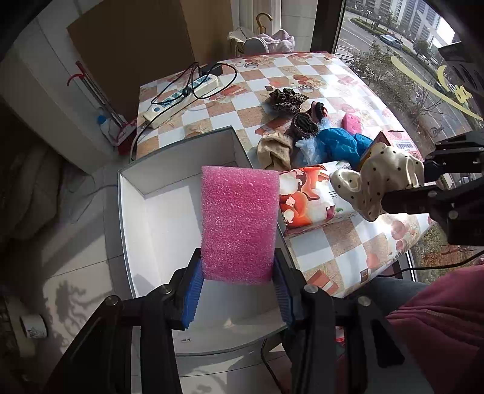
Given a maximum jaw aperture of 0.07m, is the pink foam block located at 239,198 too wide to be grasped between the jaws? Answer in JSON.
Answer:
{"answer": false}
To reach where the power strip sits, must the pink foam block located at 239,198 move closer to the camera or farther from the camera? Answer in JSON.
Answer:
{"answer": "farther"}
When the power strip is moved to the pink foam block located at 239,198, is the motion up or down in the image? Answer in JSON.
Answer:
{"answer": "down"}
